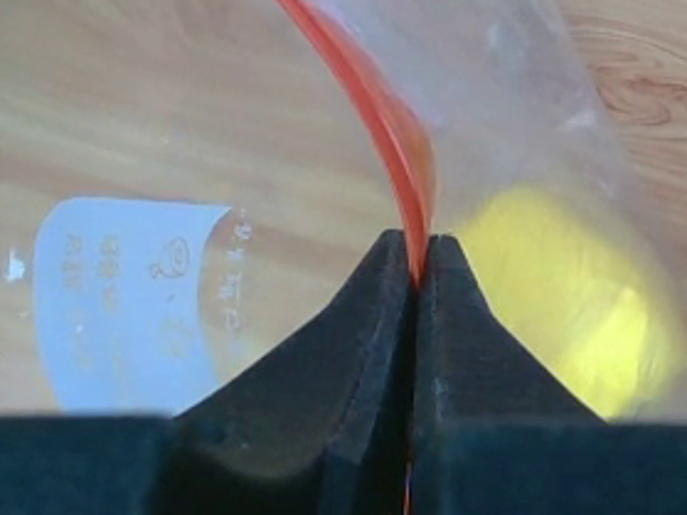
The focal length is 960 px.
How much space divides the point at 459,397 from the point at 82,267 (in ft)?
1.14

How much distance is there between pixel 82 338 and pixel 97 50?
0.420 ft

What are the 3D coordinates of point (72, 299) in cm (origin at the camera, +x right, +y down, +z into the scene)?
(-10.9, 1.6, 41.1)

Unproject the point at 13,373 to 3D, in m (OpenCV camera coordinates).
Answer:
(-0.130, 0.045, 0.410)

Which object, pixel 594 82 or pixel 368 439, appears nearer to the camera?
pixel 368 439

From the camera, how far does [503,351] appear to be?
9.7 cm

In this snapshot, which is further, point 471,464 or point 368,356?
point 368,356

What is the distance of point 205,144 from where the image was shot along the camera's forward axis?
415mm

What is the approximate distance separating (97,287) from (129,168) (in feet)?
0.17

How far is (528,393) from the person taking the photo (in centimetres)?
8.6

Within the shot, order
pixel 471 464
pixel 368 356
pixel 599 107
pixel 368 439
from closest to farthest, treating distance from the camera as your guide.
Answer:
pixel 471 464, pixel 368 439, pixel 368 356, pixel 599 107

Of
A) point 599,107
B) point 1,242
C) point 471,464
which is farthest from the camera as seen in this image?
point 1,242

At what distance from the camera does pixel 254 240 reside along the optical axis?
0.40 m

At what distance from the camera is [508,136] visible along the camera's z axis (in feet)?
1.18

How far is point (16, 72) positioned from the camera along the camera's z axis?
44.1 centimetres

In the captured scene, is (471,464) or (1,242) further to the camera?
(1,242)

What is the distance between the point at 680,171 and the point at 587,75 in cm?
5.5

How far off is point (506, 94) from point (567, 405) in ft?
0.98

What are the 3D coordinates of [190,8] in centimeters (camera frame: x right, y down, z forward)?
(-6.8, -11.2, 43.1)

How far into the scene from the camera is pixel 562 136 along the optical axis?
368 mm

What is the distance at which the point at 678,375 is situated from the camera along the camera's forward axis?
347 mm

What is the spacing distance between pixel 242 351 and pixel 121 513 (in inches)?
14.16

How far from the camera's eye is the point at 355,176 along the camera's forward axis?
0.40 meters
